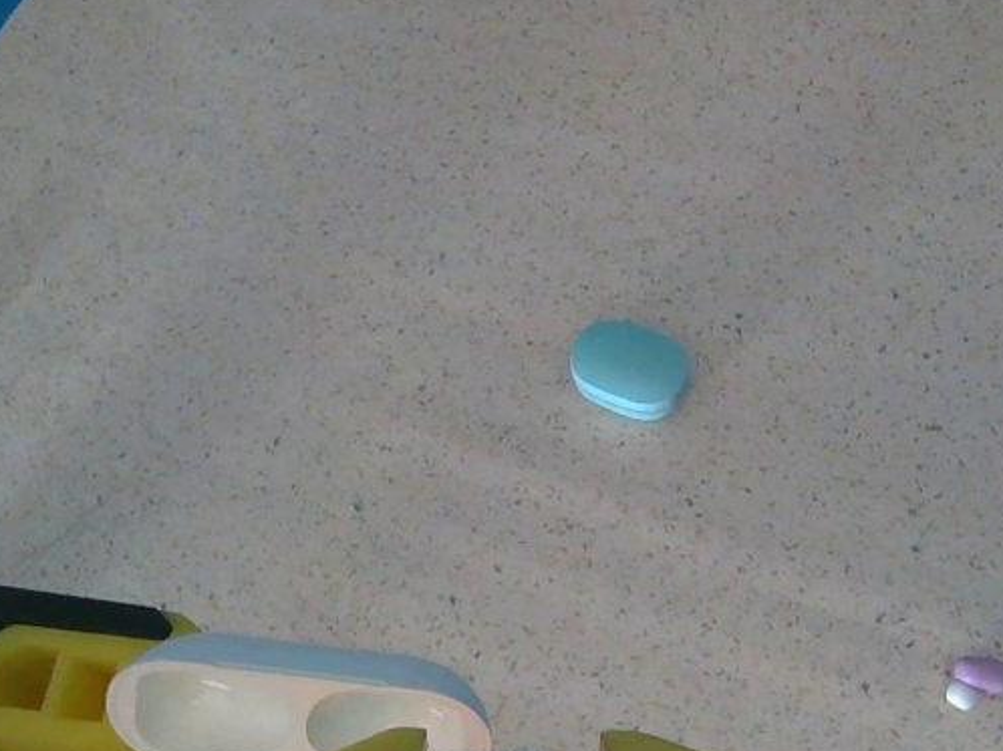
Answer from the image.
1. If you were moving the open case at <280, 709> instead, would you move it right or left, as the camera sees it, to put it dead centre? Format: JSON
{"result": "right"}
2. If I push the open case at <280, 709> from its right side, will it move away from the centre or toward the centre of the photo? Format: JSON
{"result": "away from the centre"}
